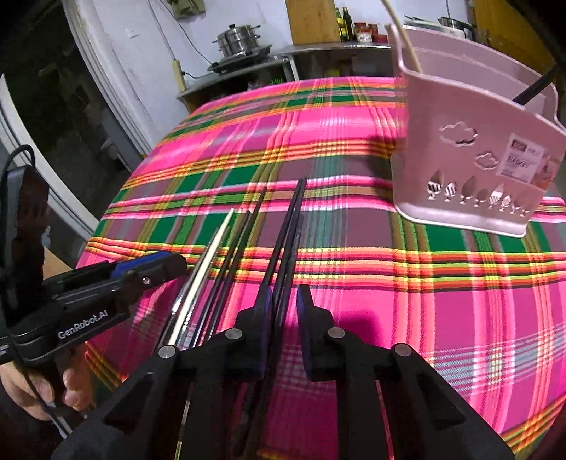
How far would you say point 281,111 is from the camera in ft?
1.06

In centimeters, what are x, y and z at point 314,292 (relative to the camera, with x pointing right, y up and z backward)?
(2.1, -3.6, -14.1)

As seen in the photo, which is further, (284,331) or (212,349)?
(284,331)

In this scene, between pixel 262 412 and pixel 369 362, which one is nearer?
pixel 369 362

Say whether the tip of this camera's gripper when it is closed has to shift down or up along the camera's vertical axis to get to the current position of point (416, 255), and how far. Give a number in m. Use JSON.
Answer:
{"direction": "up", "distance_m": 0.024}

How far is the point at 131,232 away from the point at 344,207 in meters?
0.27

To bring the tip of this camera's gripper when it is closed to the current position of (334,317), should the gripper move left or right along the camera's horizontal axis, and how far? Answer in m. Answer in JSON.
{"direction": "right", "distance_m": 0.032}

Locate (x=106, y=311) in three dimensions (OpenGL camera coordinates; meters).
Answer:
(-0.092, -0.039, -0.082)

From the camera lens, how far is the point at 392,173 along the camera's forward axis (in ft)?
0.59

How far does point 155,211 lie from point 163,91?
1242mm

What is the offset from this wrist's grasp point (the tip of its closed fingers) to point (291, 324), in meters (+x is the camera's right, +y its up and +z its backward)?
(0.005, -0.019, -0.003)

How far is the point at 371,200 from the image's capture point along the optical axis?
17.0 cm

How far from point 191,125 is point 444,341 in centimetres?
56.6

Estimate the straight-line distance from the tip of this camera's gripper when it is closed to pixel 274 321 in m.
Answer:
0.02

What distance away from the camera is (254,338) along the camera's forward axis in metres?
0.08

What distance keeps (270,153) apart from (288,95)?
0.23 meters

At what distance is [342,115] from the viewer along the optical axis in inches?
10.55

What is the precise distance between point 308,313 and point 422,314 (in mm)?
79

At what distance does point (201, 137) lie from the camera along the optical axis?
0.35 metres

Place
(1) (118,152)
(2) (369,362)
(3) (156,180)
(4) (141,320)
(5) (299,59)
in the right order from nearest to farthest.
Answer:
(2) (369,362) < (4) (141,320) < (3) (156,180) < (5) (299,59) < (1) (118,152)

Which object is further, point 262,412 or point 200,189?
point 200,189

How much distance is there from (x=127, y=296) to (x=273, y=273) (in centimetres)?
10.2

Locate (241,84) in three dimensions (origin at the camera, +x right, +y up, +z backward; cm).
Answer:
(-26.4, 98.7, -113.2)

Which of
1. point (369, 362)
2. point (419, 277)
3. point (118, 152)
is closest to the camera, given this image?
point (369, 362)

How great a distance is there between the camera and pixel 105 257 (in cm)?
23.8

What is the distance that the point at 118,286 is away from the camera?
0.10m

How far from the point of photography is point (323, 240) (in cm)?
16.2
